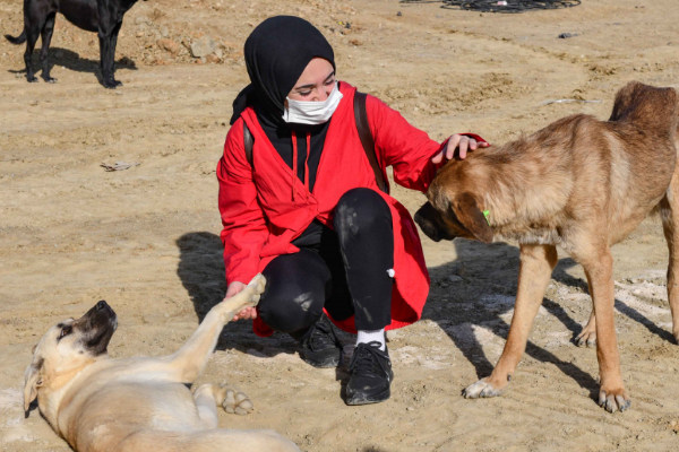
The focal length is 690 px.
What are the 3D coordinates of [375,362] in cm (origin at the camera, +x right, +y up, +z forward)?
(20, -78, 393)

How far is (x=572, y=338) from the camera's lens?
4.77 metres

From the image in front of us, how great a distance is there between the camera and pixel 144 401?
10.6 feet

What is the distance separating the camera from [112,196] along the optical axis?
7785 millimetres

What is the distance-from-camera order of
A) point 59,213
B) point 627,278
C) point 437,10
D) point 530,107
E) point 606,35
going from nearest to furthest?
1. point 627,278
2. point 59,213
3. point 530,107
4. point 606,35
5. point 437,10

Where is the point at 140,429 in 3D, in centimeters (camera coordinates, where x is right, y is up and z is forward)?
(-88, -90, 303)

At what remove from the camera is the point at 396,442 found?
349cm

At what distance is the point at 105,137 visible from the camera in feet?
31.1

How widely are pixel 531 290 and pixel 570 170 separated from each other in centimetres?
75

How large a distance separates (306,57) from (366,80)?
8278mm

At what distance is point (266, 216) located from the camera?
4254 mm

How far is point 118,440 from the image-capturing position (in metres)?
2.98

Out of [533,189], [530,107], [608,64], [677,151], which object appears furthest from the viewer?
[608,64]

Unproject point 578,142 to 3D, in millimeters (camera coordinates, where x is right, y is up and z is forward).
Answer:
(1374, 478, 3941)

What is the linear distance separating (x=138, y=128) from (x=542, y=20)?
437 inches

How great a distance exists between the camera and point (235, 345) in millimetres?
4633

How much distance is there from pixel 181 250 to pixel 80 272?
0.97 meters

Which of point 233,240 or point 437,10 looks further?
point 437,10

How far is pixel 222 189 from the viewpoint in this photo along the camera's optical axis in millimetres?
4246

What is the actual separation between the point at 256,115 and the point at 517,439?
230cm

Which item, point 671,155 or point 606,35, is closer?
point 671,155

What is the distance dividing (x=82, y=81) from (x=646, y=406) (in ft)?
35.7

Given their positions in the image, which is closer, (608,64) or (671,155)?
(671,155)
